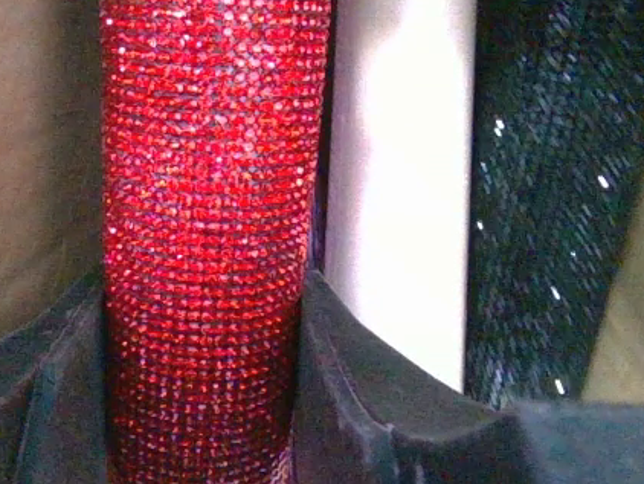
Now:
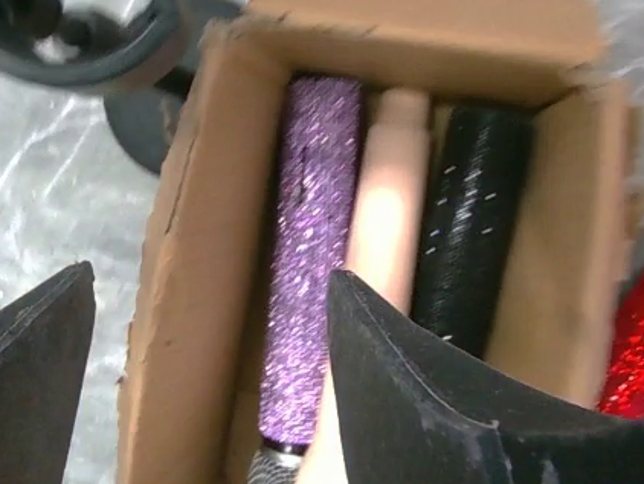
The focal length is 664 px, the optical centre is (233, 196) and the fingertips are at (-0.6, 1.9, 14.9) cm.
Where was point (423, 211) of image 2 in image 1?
[472, 123]
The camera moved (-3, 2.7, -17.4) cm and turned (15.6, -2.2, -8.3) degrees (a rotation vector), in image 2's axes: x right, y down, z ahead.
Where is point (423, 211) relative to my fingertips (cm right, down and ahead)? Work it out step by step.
Match in image 1: (472, 123)
Lens distortion: small
Without the rotation = (472, 123) rotated by (-15.6, 2.2, 8.3) degrees = (500, 343)
Parallax in y = 343 - 211 = 132 px
Pixels from centre = 343 - 196 = 147 px
Depth = (focal length * move down - pixels from centre * move ahead) / parallax = (664 * 2.7 - 147 * (-17.4)) / 132 = (1792.8 - (-2557.8)) / 132 = 4350.6 / 132 = 33.0 cm
Right of the camera = (x - centre x) * depth / focal length = (423 - 233) * 33.0 / 664 = 9.4 cm
Down from the camera = (y - centre y) * depth / focal length = (211 - 196) * 33.0 / 664 = 0.7 cm
Offset = (right, down, depth) - fingertips = (9.4, 0.7, 33.0) - (-0.6, 1.9, 14.9) = (10.0, -1.2, 18.1) cm
If I closed now, would that point be between the fingertips? no
